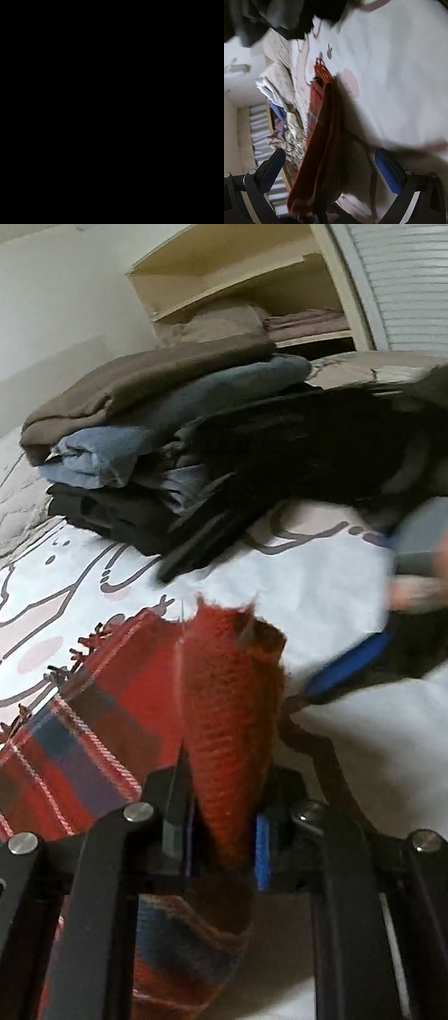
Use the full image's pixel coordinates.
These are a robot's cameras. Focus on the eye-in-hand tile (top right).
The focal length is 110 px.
Operator: Say the depth of the spot at (390,122). Answer in mm. Leave out the unit.
Robot: 94
Operator: Quick one: the spot at (364,99) or the spot at (281,70), which is farther out from the camera?
Robot: spot at (281,70)
Operator: From the camera's point of view, is the spot at (381,168) or the spot at (342,31) farther away?
Robot: spot at (342,31)
Operator: how far the spot at (364,99) from the spot at (281,70)
Answer in mm. Leave out the unit.
Robot: 736
Operator: Depth order question: does the spot at (334,55) come after the spot at (346,42) going away from the camera?
Robot: Yes
Operator: Taking depth into account, what's the distance between the spot at (342,31) and the spot at (381,168), in mm? Leave out the unit.
Robot: 179
Operator: distance from the spot at (346,42) to the spot at (390,122), in mm? Leave out the unit.
Robot: 119
